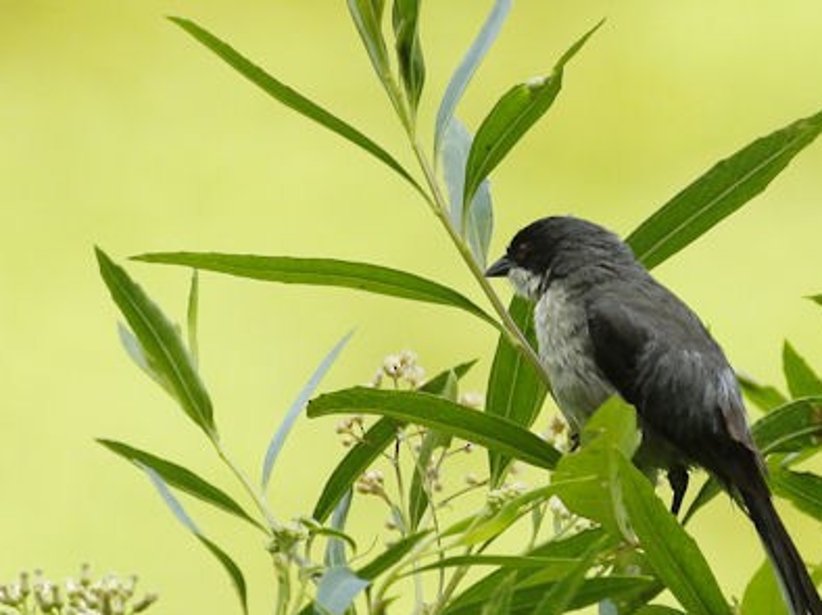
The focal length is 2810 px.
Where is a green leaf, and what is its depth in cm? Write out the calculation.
Pixel: (322, 276)
Endpoints: (142, 255), (497, 326)
Apparent span = √((497 − 142)² + (326 − 255)²) = 362 px
Physical span ≈ 8.4 cm
Depth = focal length × physical span / apparent span = 2810 × 8.4 / 362 = 65.2 cm
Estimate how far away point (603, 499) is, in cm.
58.7
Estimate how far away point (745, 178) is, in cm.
68.6
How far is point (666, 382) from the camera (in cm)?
86.3
